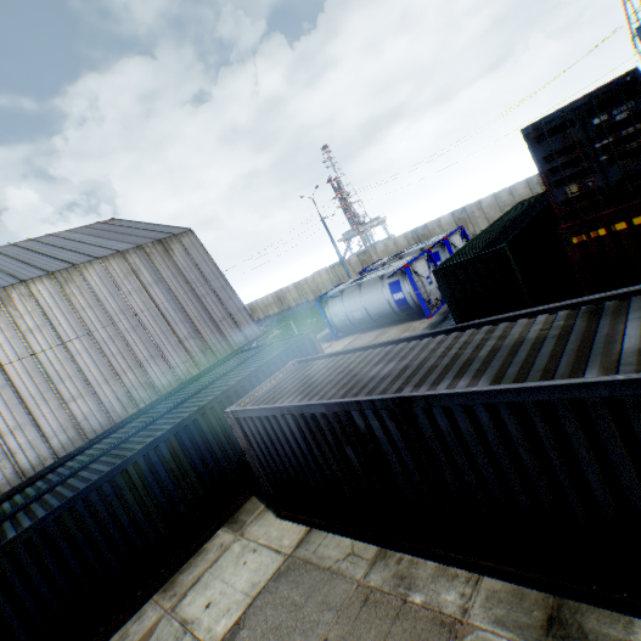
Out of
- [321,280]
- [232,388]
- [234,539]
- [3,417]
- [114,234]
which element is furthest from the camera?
[321,280]

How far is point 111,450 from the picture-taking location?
11295mm

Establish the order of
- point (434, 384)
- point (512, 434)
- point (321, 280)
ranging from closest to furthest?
point (512, 434)
point (434, 384)
point (321, 280)

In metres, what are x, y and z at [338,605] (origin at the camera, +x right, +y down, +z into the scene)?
(0.29, 4.71, 6.77)

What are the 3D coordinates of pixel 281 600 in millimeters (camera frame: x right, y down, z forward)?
(-731, 5104, 7398)

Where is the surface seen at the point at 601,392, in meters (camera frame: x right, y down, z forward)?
(2.77, 0.70, 4.08)

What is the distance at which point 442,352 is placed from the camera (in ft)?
22.6

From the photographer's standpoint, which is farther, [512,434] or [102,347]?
[102,347]

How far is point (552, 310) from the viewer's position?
634 cm

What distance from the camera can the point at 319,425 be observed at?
7.28 meters

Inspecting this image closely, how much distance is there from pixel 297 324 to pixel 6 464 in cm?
2559

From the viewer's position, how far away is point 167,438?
10.1m

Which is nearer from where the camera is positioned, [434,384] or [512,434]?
[512,434]

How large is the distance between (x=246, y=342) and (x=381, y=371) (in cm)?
2123

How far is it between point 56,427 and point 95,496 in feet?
44.0

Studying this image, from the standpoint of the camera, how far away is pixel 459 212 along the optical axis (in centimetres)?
3353

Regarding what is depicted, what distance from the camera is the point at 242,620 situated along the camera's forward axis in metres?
7.34

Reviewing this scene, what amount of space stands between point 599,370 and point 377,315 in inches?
697

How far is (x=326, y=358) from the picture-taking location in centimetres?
1002

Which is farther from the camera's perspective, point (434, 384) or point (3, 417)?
point (3, 417)

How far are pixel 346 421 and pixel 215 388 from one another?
7.30m

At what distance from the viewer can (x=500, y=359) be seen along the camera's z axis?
5.66 meters

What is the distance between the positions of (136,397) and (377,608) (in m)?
19.4
